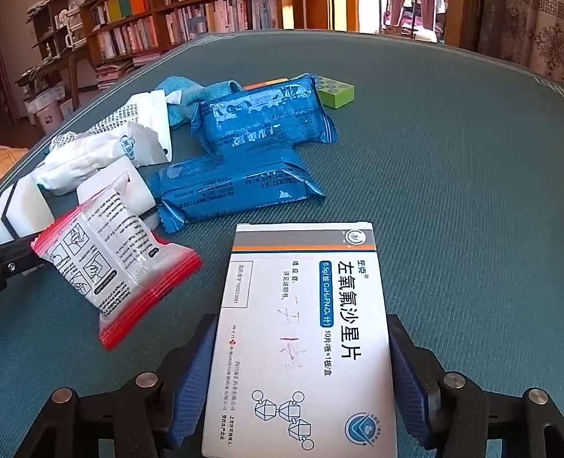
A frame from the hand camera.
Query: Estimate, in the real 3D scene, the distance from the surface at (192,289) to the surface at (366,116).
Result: 19.3 cm
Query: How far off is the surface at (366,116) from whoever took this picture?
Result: 23.9 cm
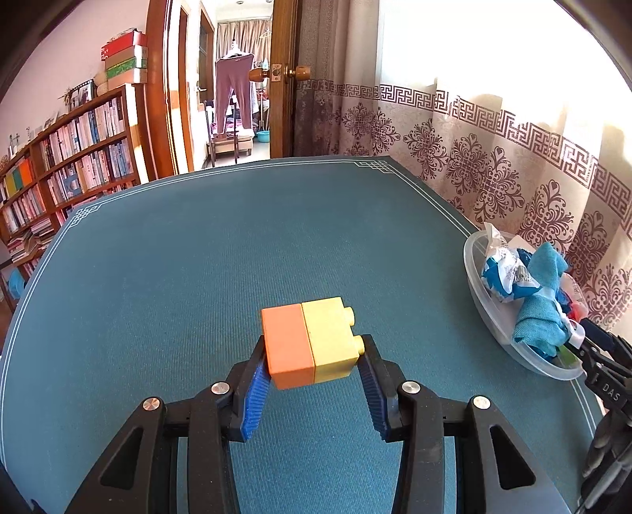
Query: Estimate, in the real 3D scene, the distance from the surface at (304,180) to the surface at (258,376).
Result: 36.6 cm
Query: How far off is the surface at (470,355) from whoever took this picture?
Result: 18.1 cm
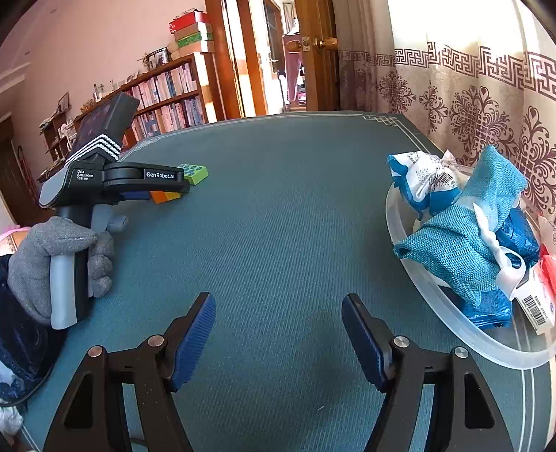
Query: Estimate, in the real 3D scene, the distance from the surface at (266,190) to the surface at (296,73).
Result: 272.7 cm
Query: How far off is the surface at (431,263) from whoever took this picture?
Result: 9.2 cm
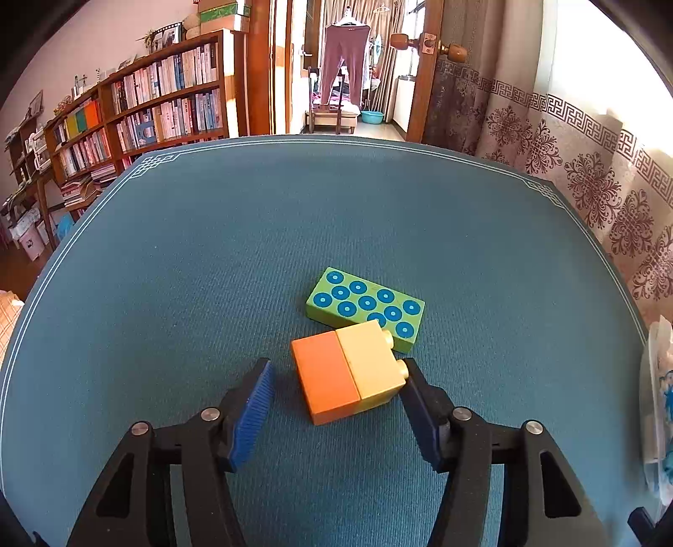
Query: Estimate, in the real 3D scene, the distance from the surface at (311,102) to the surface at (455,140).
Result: 245.9 cm
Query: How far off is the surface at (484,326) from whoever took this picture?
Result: 14.8 cm
